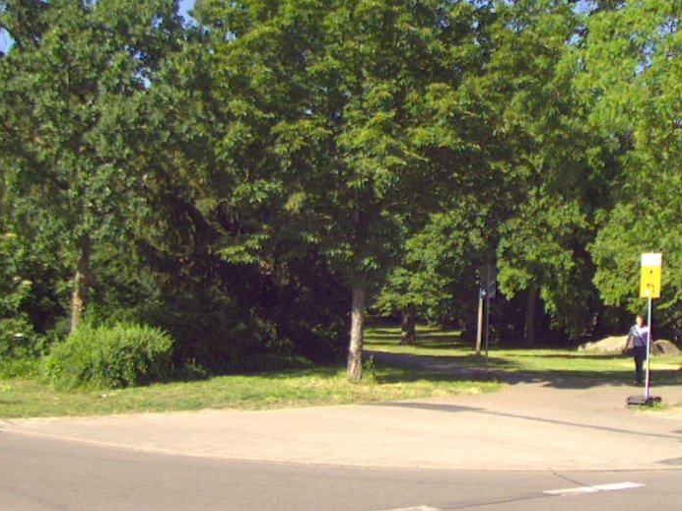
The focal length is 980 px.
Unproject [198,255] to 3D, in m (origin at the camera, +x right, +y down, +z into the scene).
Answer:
(-4.04, 0.02, 27.97)

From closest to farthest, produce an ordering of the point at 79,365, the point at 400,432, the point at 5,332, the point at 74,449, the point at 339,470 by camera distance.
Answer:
1. the point at 339,470
2. the point at 74,449
3. the point at 400,432
4. the point at 79,365
5. the point at 5,332

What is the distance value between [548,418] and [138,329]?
9.87m

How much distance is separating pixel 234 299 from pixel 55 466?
17258mm

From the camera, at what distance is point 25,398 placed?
18.0 metres

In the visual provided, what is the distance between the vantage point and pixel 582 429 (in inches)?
571

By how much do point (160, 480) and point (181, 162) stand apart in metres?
14.3

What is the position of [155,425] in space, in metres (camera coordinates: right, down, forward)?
(-2.75, 2.45, 14.48)

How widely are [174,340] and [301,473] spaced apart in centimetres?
1275

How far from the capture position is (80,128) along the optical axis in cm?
2359

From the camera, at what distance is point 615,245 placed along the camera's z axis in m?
50.7

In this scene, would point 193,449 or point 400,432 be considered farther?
point 400,432

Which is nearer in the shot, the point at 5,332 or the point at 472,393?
the point at 472,393

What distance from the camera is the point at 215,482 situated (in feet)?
31.3

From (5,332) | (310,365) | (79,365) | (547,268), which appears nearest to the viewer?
(79,365)

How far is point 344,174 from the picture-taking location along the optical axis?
22.2 meters

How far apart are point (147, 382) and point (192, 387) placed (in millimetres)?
1318

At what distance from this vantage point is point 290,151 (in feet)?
67.5

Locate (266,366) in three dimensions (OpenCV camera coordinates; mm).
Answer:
(-1966, 2839, 25706)

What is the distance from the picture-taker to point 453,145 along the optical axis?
20707 mm

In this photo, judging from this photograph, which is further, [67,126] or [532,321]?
[532,321]

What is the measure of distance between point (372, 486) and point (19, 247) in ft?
53.4

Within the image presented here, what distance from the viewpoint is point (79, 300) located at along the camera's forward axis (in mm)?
23259
